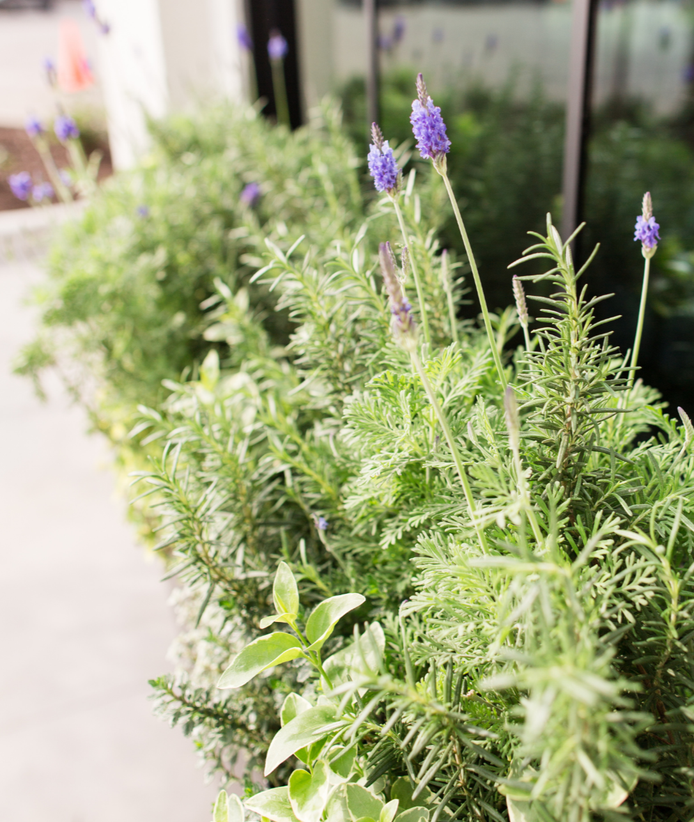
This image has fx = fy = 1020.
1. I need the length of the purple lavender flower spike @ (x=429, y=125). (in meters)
Approximately 0.042 meters
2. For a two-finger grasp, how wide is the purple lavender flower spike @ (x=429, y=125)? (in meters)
Approximately 0.015 meters
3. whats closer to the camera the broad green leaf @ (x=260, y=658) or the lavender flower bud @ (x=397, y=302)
The lavender flower bud
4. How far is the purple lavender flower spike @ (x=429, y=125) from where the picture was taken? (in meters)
Approximately 0.475 meters
